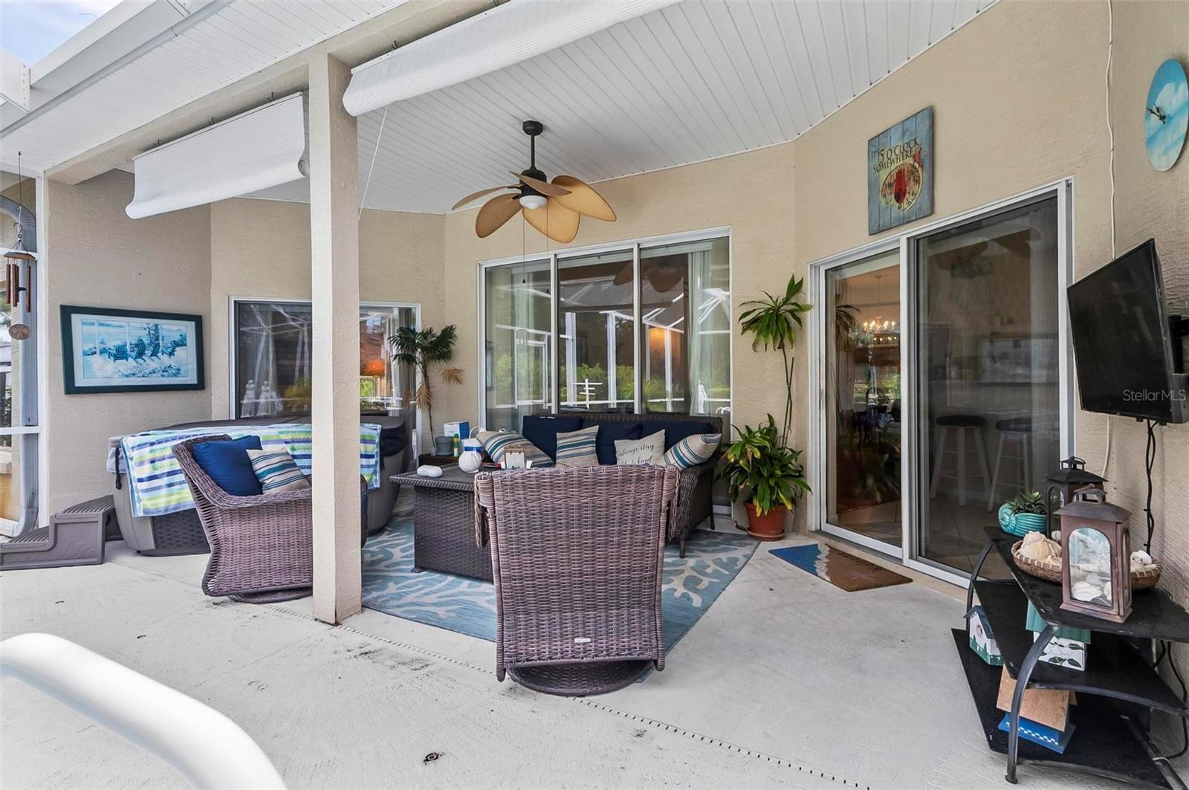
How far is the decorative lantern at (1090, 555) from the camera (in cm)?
151.2
